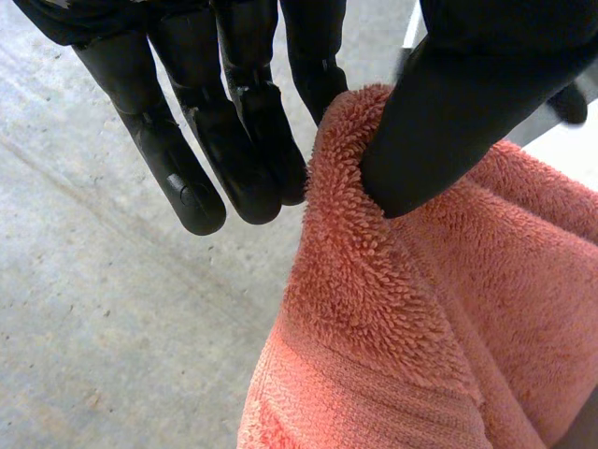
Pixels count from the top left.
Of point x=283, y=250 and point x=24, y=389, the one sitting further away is point x=283, y=250.
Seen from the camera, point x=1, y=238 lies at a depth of 645 mm.
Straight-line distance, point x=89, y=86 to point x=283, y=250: 556 mm.
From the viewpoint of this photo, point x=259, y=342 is 711 mm away.
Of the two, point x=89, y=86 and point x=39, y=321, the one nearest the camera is point x=39, y=321.
